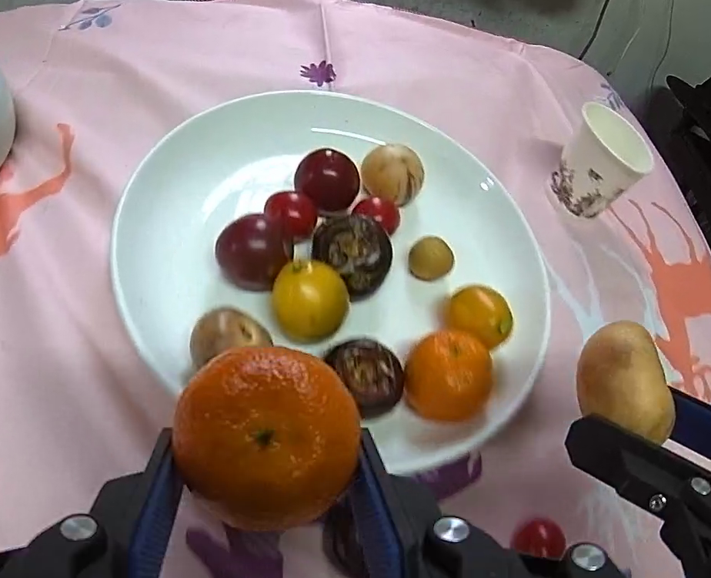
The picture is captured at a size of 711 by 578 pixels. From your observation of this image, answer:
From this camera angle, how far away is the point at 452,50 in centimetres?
44.6

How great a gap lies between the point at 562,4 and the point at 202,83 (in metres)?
0.977

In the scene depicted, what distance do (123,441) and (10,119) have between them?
0.236m

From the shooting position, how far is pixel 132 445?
0.635ft

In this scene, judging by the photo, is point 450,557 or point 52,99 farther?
point 52,99

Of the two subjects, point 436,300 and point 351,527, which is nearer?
point 351,527

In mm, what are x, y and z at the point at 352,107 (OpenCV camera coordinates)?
(1, -131, 327)

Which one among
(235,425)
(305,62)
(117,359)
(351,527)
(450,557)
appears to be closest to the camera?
(450,557)

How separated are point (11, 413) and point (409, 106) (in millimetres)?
359

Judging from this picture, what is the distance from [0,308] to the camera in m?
0.206

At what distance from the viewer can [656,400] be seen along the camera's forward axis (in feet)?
0.418

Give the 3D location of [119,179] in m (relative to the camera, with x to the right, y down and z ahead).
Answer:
(-0.146, -0.072, 0.267)

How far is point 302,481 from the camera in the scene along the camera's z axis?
0.094 metres

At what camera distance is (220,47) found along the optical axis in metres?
0.359

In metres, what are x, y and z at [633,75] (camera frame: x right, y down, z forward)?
(0.793, -0.582, 1.044)

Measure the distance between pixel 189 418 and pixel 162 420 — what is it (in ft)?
0.438

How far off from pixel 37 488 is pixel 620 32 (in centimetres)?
134.4

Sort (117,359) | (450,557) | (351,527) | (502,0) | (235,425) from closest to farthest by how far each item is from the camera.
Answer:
1. (450,557)
2. (235,425)
3. (351,527)
4. (117,359)
5. (502,0)

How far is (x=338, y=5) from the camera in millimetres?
439

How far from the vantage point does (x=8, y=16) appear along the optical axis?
0.332 m

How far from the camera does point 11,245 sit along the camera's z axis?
22.3 centimetres

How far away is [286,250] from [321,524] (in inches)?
5.43
